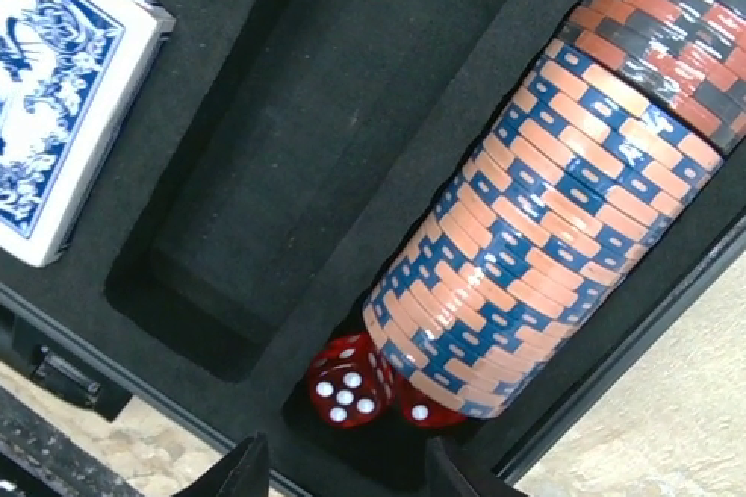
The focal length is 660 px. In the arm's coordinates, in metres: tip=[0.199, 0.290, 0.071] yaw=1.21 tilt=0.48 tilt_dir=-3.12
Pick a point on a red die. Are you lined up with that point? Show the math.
Red die: pixel (348, 373)
Going straight down, the gripper lands at: (361, 408)
Error right in the image ≈ -0.004 m
Error up in the image ≈ 0.009 m
Image right, in the arm's axes = (cos(yaw), sin(yaw)) = (cos(1.21), sin(1.21)) = (0.353, 0.936)
Image up, in the arm's axes = (-sin(yaw), cos(yaw)) = (-0.936, 0.353)
Move = error right × image right + error up × image up = -0.004 × (0.353, 0.936) + 0.009 × (-0.936, 0.353) = (-0.010, -0.001) m
New position = tip + move = (0.199, 0.290) + (-0.010, -0.001) = (0.189, 0.289) m
Length of the move = √((-0.010)² + (-0.001)²) = 0.010 m
Lined up (within 0.02 m)? 0.010 < 0.02, so yes
